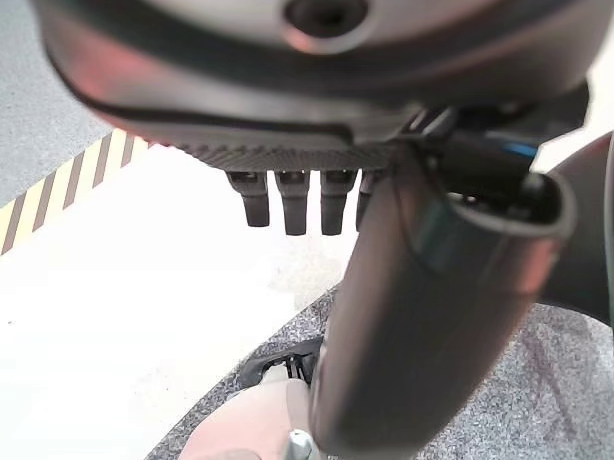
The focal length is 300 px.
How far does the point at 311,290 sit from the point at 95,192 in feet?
1.49

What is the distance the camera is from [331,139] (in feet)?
0.21

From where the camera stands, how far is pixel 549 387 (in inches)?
18.02

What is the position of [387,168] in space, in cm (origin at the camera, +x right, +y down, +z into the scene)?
(1.8, -1.4, 6.8)

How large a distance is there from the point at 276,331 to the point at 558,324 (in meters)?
0.48

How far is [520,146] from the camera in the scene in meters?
0.06

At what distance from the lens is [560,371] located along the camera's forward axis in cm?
46.5

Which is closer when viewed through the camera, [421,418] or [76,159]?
[421,418]

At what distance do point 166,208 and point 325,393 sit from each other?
57.2 centimetres

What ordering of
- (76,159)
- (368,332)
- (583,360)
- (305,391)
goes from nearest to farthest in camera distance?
(368,332) → (305,391) → (583,360) → (76,159)

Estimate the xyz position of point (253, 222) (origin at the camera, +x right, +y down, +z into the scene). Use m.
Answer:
(-0.028, -0.003, 0.164)

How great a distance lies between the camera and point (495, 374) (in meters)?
0.47

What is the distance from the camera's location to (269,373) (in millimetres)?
439

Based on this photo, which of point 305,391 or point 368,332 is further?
point 305,391

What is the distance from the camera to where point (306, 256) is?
552mm

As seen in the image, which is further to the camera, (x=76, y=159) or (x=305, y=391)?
(x=76, y=159)

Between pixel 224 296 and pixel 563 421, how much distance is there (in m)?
0.58

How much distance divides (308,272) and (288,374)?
175 mm

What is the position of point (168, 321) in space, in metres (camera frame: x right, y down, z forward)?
(-0.234, 0.157, 0.522)

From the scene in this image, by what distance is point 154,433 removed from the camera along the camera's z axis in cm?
46.1

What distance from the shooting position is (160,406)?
47.5 cm

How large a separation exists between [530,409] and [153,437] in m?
0.58

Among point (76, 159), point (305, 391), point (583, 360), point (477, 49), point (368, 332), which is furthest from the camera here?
point (76, 159)
